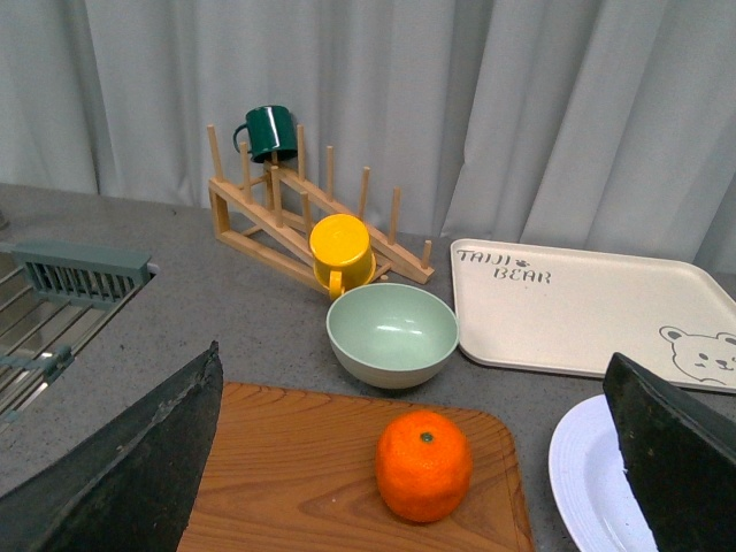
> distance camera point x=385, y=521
roughly 34.8 centimeters
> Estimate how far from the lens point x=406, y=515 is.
roughly 33.3 centimeters
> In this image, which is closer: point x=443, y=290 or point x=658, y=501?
point x=658, y=501
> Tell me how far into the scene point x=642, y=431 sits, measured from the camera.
roughly 8.6 centimeters
